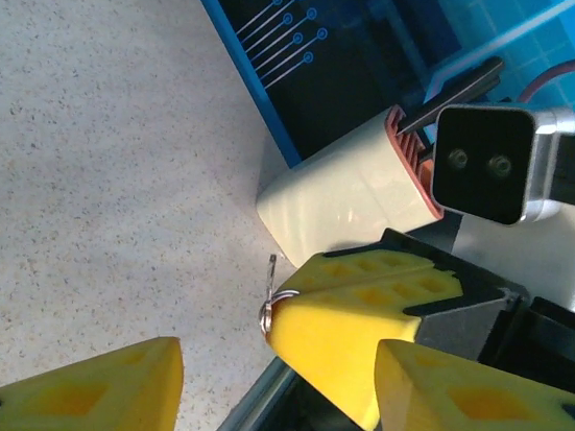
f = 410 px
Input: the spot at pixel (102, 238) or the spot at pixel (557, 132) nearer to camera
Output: spot at pixel (557, 132)
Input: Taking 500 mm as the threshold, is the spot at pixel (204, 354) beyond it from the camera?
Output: No
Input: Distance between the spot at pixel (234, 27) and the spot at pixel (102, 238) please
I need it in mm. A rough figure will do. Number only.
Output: 528
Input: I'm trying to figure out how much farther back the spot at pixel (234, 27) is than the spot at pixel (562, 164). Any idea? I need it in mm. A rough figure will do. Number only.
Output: 586
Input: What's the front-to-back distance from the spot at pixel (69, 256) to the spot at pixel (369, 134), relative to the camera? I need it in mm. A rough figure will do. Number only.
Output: 153
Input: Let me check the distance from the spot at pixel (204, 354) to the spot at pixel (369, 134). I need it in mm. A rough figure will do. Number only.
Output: 295
